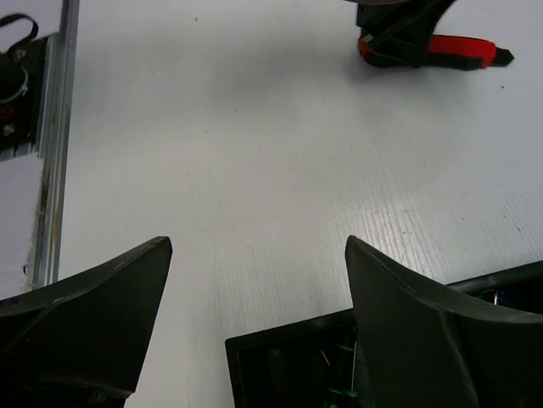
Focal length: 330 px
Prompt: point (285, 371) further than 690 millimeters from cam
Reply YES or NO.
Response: NO

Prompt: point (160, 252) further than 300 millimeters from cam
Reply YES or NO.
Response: NO

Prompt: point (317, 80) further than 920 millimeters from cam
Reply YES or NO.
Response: NO

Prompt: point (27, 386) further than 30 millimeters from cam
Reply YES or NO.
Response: YES

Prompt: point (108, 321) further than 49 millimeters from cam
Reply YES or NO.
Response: YES

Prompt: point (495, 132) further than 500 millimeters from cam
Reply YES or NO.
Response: NO

